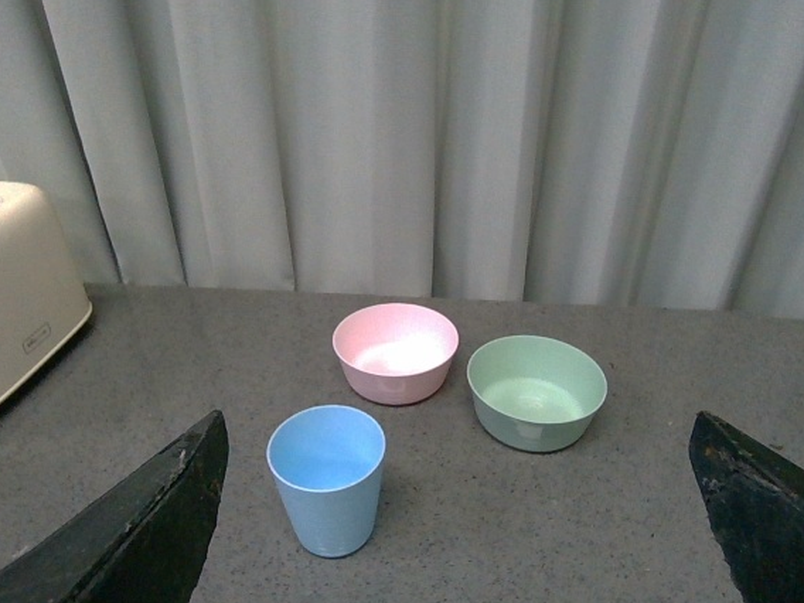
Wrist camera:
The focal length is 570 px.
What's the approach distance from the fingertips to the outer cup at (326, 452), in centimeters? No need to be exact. 22 cm.
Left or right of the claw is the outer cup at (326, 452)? Left.
